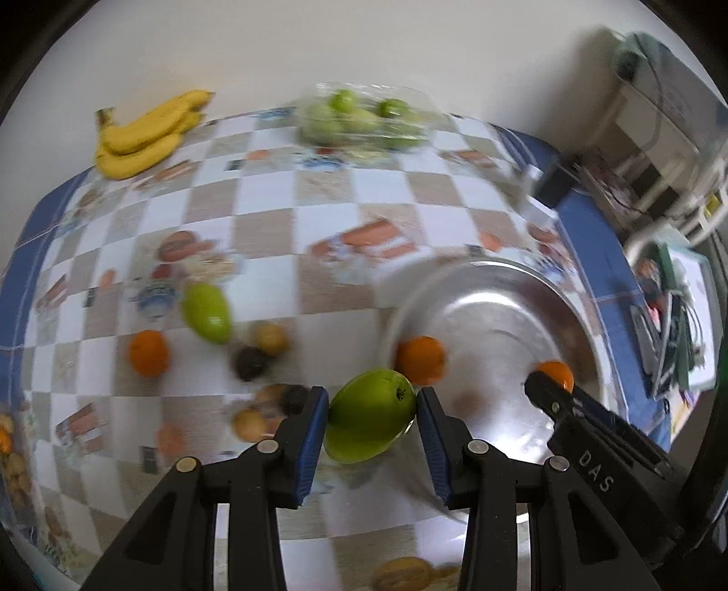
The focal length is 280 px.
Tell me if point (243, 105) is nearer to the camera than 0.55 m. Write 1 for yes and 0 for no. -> 1
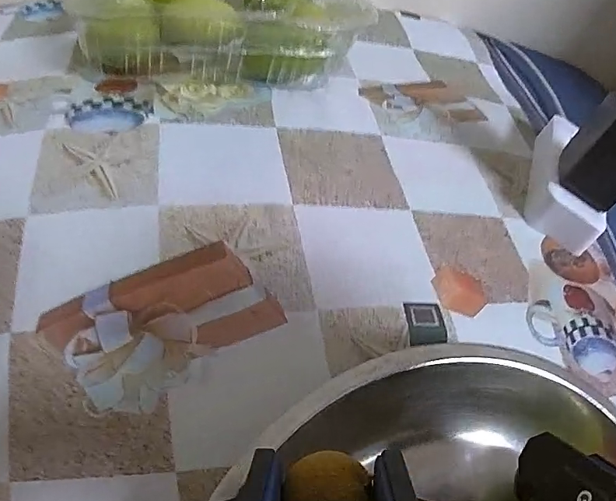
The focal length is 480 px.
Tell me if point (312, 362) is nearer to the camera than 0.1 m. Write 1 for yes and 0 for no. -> 0
